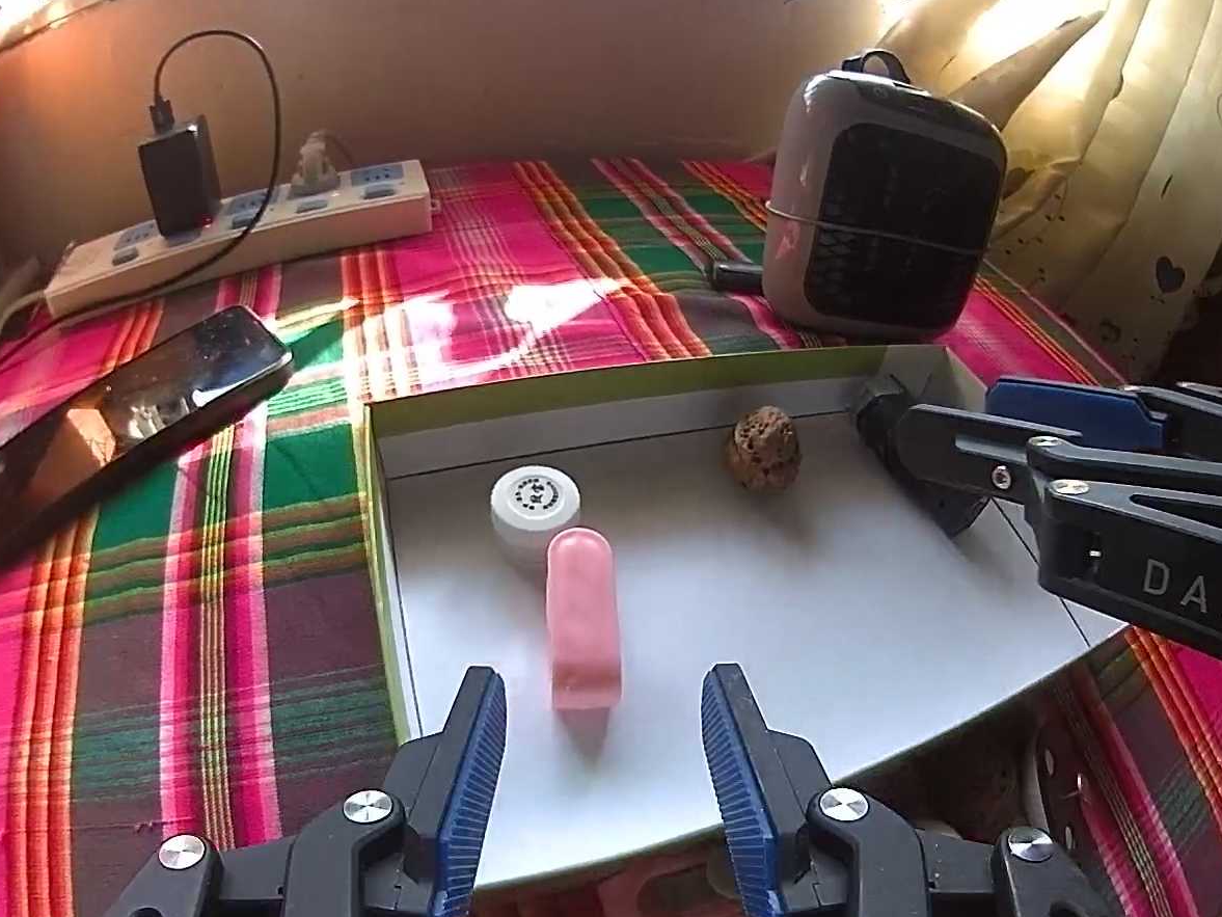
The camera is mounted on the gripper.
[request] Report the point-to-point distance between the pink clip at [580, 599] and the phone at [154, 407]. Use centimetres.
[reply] 20.1
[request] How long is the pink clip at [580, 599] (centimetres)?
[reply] 4.9
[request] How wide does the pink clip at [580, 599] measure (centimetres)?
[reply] 1.8
